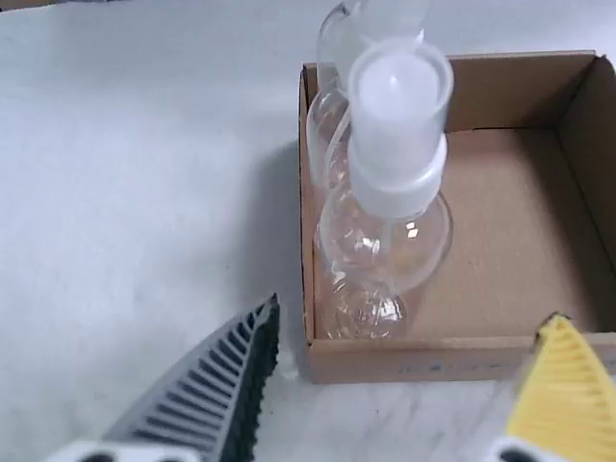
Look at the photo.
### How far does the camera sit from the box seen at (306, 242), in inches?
~6.8 inches

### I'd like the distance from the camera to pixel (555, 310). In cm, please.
~19.9 centimetres

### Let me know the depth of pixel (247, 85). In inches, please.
~11.5 inches

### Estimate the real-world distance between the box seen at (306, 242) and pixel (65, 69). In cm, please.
~24.8 centimetres

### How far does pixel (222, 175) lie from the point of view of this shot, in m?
~0.248 metres

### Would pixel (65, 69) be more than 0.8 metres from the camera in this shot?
no

